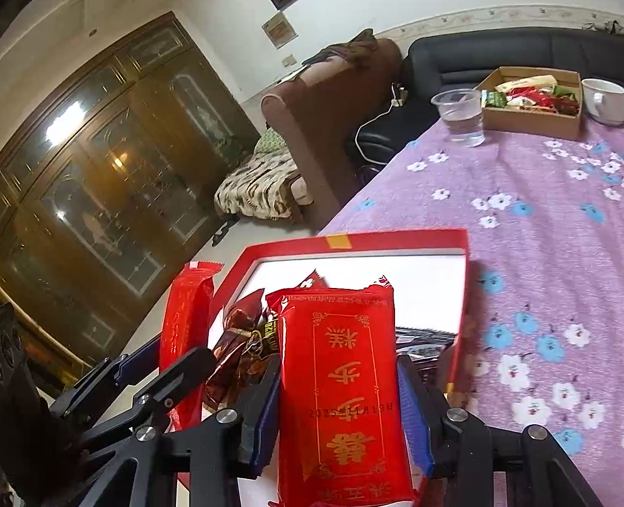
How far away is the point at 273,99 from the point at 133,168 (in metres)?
2.101

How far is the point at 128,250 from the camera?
2510mm

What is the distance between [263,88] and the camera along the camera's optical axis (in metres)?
2.624

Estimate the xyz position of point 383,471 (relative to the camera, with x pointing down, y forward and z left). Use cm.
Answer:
(7.9, 7.8, -2.4)

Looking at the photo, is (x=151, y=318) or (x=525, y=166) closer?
(x=525, y=166)

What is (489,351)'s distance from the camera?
15.7cm

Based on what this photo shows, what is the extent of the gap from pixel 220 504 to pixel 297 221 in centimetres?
174.2

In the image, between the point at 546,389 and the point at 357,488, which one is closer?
the point at 357,488

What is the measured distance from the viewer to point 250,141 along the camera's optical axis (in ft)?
10.401

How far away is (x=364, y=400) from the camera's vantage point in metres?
0.095

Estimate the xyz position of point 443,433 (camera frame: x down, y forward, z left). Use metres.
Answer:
(0.051, 0.063, -0.037)

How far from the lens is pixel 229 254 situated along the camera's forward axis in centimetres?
239.2

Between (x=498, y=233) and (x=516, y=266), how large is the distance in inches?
1.73

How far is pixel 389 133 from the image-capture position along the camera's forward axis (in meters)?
1.171

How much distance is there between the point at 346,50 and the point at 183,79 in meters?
2.245

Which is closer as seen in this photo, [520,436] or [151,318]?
[520,436]

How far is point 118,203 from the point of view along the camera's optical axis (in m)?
2.364
